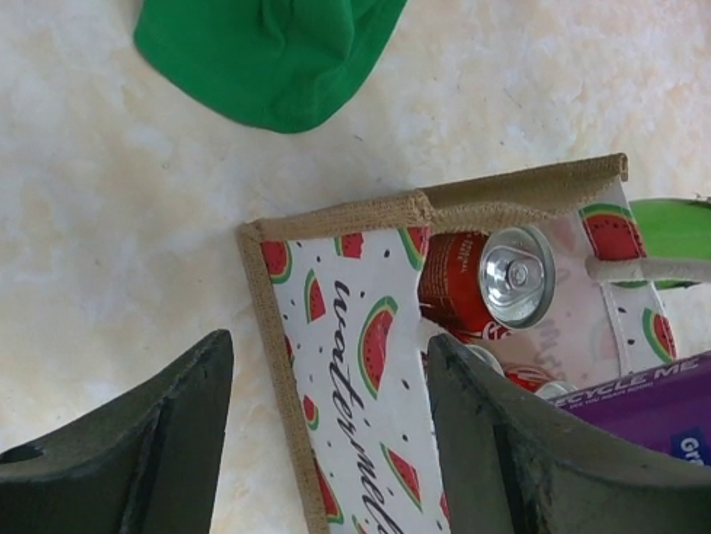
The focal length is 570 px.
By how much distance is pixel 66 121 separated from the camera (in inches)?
10.96

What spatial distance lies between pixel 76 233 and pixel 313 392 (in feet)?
0.48

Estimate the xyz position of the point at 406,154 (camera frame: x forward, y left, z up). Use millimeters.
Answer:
(394, -35, 77)

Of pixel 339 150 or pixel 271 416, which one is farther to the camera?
pixel 339 150

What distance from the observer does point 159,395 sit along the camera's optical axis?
0.327ft

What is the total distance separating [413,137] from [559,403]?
0.825 feet

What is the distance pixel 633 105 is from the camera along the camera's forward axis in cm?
54.1

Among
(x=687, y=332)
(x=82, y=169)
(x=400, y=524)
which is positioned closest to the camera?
(x=400, y=524)

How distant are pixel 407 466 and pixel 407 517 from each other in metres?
0.03

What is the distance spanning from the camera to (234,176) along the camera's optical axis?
326 millimetres

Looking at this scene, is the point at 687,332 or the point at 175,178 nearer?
the point at 175,178

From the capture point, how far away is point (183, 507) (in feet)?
0.33

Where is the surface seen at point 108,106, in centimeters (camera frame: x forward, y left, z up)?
(29.0, 12.9, 8.3)

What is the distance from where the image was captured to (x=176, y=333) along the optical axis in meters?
0.30

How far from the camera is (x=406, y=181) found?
39.3cm

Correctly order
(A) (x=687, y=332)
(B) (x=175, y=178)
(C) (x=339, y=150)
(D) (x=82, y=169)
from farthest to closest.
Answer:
1. (A) (x=687, y=332)
2. (C) (x=339, y=150)
3. (B) (x=175, y=178)
4. (D) (x=82, y=169)

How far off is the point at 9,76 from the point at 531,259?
10.63 inches

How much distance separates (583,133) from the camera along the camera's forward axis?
1.638 ft

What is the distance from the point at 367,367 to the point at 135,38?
210 mm

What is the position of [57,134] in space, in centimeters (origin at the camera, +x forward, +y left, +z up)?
(27.6, 14.9, 6.6)

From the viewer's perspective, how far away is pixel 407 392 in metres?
0.22

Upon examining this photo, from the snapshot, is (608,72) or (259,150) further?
(608,72)

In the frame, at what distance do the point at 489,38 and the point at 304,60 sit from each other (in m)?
0.18
